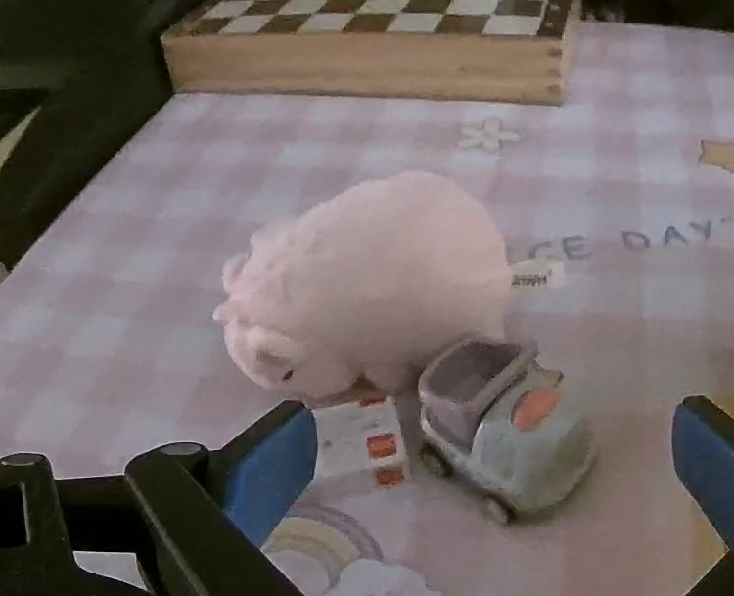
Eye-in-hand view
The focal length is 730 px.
What's the difference between how far the surface at (485,110) is and how far the surface at (690,177) is from the camera?
Answer: Estimated 78 millimetres.
Please report the distance between the lens and the surface at (241,208).
Answer: Estimated at 398 millimetres.
camera to the surface at (75,160) distance pls
Answer: Maybe 451 millimetres.
